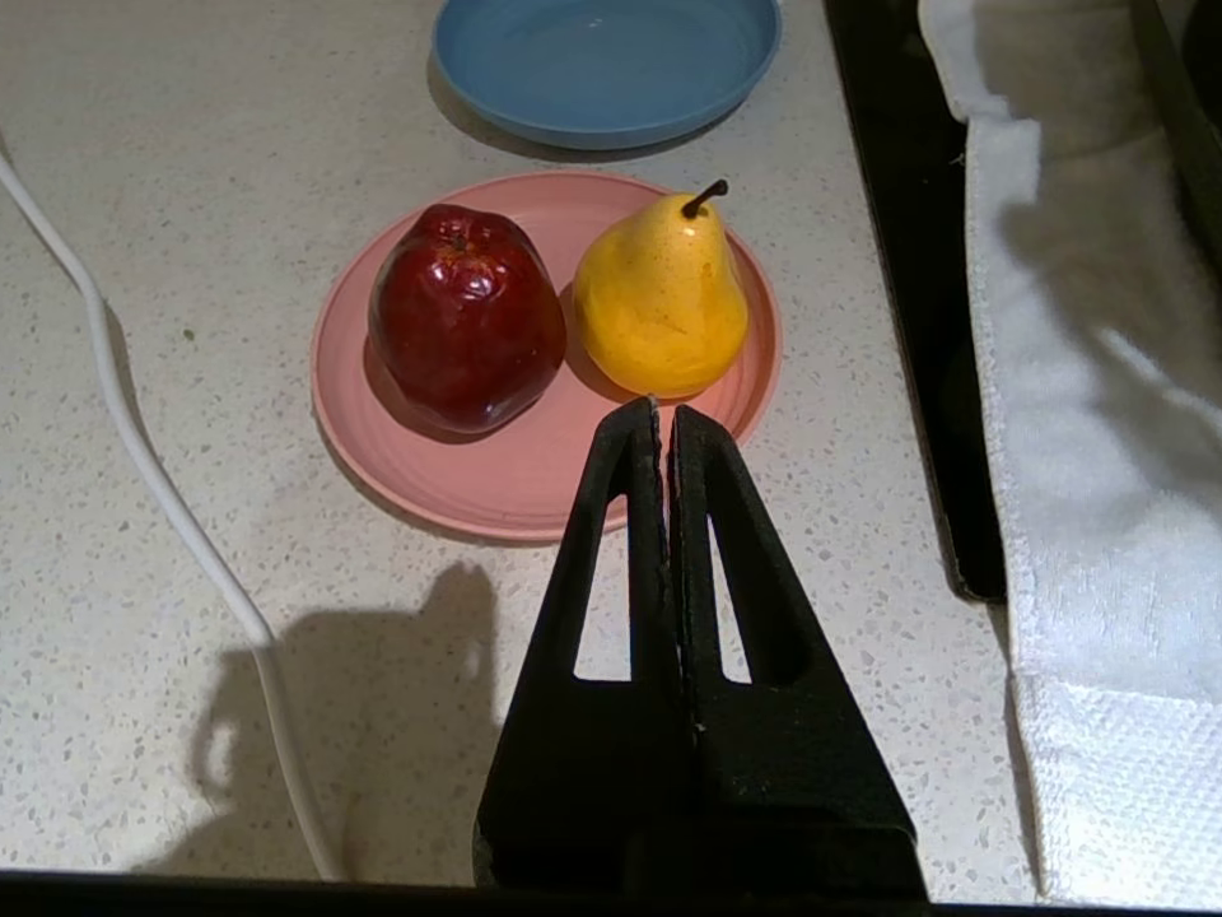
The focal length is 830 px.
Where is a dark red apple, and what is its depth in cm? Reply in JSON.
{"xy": [465, 326], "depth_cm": 28.1}
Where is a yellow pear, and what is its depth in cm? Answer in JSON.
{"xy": [657, 294], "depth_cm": 29.4}
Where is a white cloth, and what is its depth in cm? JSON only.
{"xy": [1189, 492], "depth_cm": 30.5}
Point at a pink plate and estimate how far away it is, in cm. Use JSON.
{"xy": [488, 485], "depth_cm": 32.6}
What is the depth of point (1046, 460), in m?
0.32
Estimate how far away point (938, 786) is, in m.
0.27
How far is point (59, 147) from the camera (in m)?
0.46
